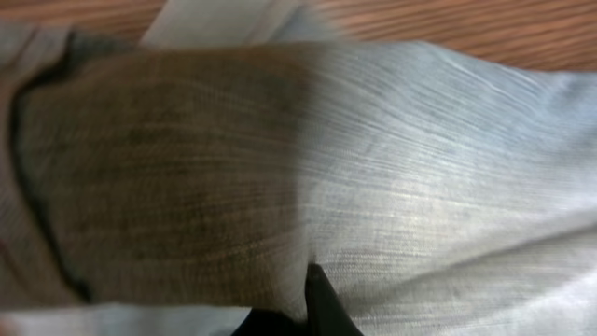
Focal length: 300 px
Prompt: Now determine: the spot at pixel (271, 20) or the spot at pixel (485, 303), which is farther from the camera?
Response: The spot at pixel (485, 303).

Prompt: Estimate the camera's range to the spot at pixel (534, 259). In centimetres, please.
Response: 17.0 centimeters.

Prompt: Depth check: is the spot at pixel (428, 268) in front of the spot at pixel (321, 77) from the camera's point of view? Answer yes or no.
Response: No.

Prompt: distance camera the spot at pixel (496, 287)
In centimetres, please.
Response: 16.2 centimeters.

Prompt: At what distance from the camera does the spot at pixel (531, 198) appear? In centimetres, please.
Response: 16.5 centimeters.

Prompt: Calculate the distance from the spot at pixel (321, 77) to the spot at pixel (534, 259). In centimetres, please.
Response: 15.8 centimeters.

